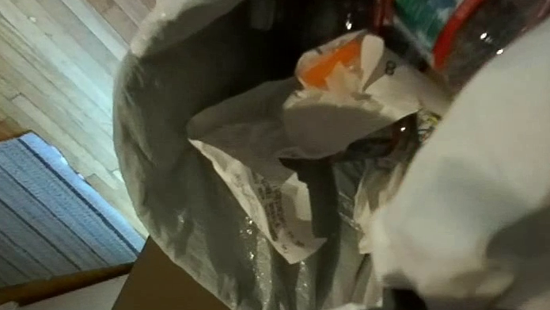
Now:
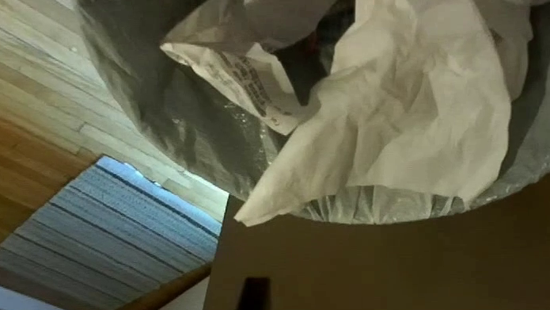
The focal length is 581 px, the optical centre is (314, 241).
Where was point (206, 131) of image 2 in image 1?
[206, 224]
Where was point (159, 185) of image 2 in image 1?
[82, 178]
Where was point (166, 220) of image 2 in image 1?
[79, 213]
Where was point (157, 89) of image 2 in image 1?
[168, 174]
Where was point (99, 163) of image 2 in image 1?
[23, 138]
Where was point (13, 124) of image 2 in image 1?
out of view
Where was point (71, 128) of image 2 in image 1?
[3, 95]
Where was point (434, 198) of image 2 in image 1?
out of view
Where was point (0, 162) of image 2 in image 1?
out of view
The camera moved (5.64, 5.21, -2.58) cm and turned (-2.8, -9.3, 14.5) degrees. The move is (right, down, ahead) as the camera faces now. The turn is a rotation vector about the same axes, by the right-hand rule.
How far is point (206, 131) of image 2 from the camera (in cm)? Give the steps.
In image 1: (206, 224)
Lens distortion: small
Without the rotation = (206, 224) rotated by (2.8, 9.3, -14.5) degrees = (296, 212)
Shift in x = 296 - 206 = 90 px
Pixels from centre = 296 - 314 = -18 px
Depth = (focal length · move right - pixels from centre · move ahead) / shift = (581 · 5.64 - (-18) · (-2.58)) / 90 = (3276.84 - 46.44) / 90 = 3230.4 / 90 = 35.9 cm
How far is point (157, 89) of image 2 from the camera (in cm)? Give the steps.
In image 1: (168, 174)
Lens distortion: small
Without the rotation = (168, 174) rotated by (2.8, 9.3, -14.5) degrees = (248, 174)
Shift in x = 248 - 157 = 91 px
Pixels from centre = 248 - 314 = -66 px
Depth = (focal length · move right - pixels from centre · move ahead) / shift = (581 · 5.64 - (-66) · (-2.58)) / 91 = (3276.84 - 170.28) / 91 = 3106.56 / 91 = 34.1 cm
